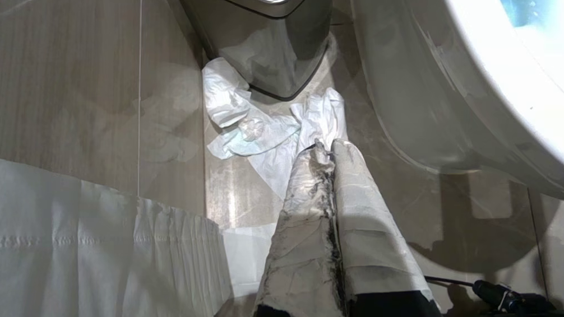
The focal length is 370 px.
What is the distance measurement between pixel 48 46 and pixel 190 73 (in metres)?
0.36

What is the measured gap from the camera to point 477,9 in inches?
10.79

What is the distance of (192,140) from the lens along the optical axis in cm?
55.0

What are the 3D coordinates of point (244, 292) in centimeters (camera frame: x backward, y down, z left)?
(-56.5, 21.0, 5.9)

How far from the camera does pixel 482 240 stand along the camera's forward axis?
0.63 m

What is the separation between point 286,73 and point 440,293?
1.489 ft

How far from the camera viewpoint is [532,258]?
627 mm

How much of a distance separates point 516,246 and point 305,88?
0.48m

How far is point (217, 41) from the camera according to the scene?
1.816ft

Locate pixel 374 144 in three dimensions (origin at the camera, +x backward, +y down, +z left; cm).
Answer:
(-68.2, -2.5, -17.5)

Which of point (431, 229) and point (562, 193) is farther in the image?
point (431, 229)

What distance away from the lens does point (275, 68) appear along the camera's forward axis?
55.9 centimetres

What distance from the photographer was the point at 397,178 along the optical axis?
665 millimetres

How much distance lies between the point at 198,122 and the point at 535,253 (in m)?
0.64

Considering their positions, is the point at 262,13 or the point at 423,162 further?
the point at 423,162

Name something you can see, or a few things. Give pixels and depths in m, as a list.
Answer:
- bowl (494, 107): 0.263 m

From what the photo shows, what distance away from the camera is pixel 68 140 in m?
0.24

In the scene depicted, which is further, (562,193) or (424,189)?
(424,189)
